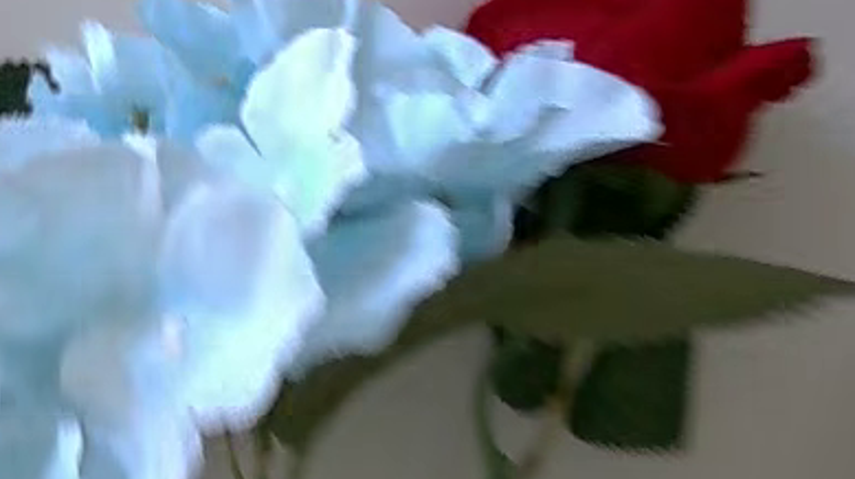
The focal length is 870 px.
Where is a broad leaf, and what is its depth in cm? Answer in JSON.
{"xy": [618, 398], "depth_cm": 21.4}
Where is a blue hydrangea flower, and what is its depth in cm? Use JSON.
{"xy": [29, 350], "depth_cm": 13.6}
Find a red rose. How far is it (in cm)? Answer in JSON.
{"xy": [667, 7], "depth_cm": 18.6}
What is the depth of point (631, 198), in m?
0.207
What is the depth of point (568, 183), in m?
0.214
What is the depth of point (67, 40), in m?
0.229
